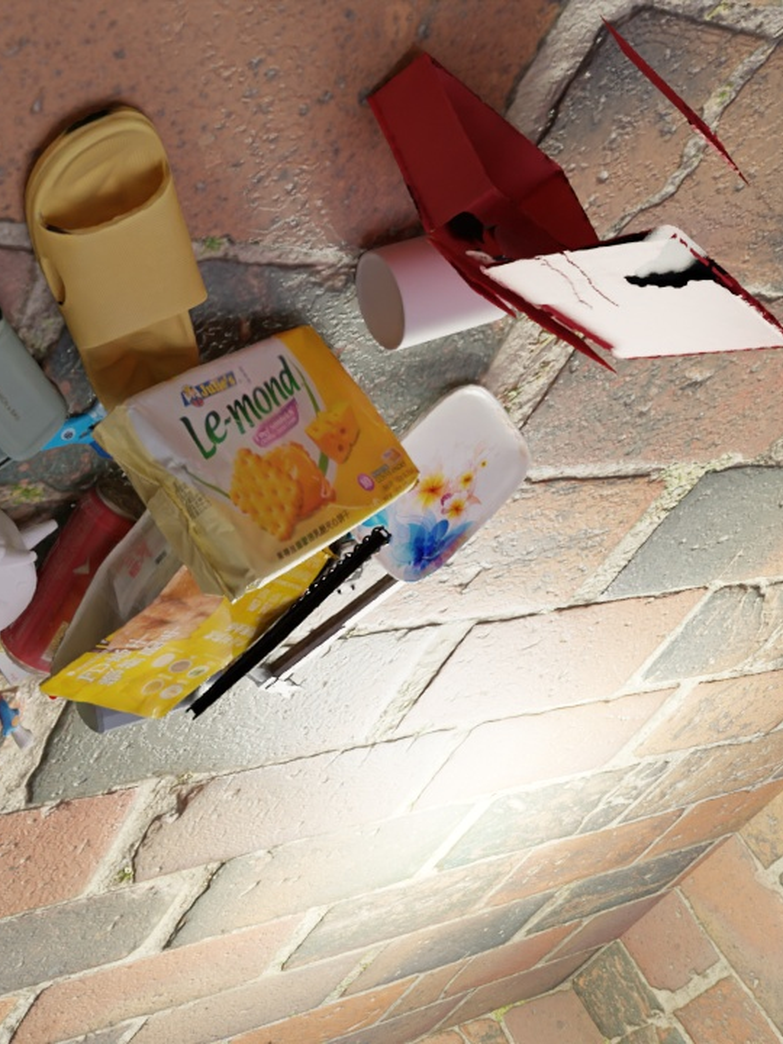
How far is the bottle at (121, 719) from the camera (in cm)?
131.9
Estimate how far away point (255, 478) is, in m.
0.945
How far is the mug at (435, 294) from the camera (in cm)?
104.6
